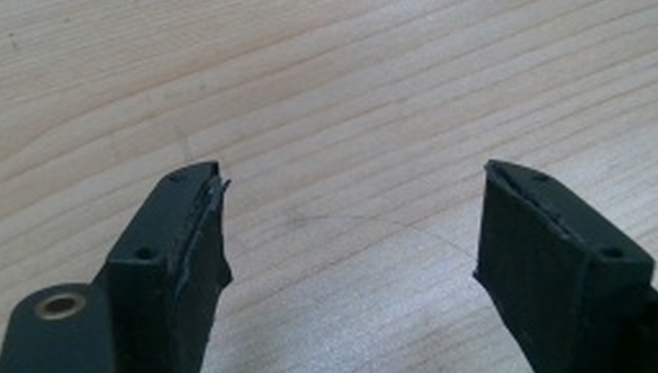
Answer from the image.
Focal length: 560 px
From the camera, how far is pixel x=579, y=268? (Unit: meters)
I'd estimate 0.07 meters.

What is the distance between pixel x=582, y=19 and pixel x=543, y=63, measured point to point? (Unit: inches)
Just about 1 inch.

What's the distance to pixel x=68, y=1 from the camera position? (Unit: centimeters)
I'd estimate 19 centimeters.

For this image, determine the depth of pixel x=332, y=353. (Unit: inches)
Maybe 5 inches.

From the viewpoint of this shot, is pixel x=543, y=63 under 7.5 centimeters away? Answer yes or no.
No

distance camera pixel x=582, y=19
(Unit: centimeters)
Its depth is about 18 centimeters.

